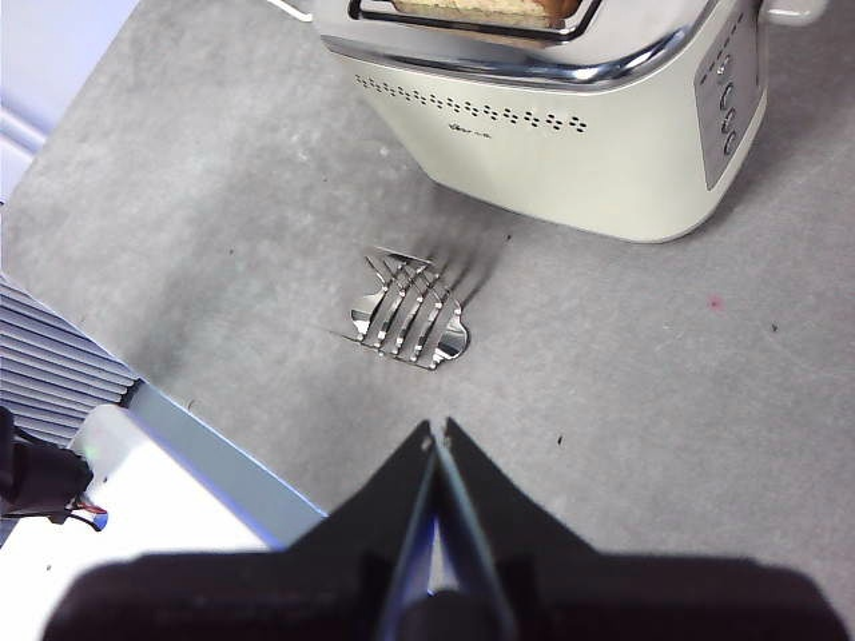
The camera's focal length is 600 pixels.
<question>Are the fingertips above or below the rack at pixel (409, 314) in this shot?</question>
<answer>In the shot, the fingertips are below the rack at pixel (409, 314).</answer>
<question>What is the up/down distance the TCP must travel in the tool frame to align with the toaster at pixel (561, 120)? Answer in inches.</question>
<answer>Go 2.2 inches up.</answer>
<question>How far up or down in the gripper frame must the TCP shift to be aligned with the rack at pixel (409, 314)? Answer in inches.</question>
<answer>You'd move 4.0 inches down.</answer>
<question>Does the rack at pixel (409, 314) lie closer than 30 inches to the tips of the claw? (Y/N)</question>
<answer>Y.</answer>
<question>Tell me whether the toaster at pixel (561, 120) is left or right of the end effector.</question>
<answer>right</answer>
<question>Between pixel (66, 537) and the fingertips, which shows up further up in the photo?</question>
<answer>In the photo, the fingertips appear further up.</answer>
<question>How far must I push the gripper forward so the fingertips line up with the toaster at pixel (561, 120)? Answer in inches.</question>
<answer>Roughly 8.7 inches ahead of the tips.</answer>
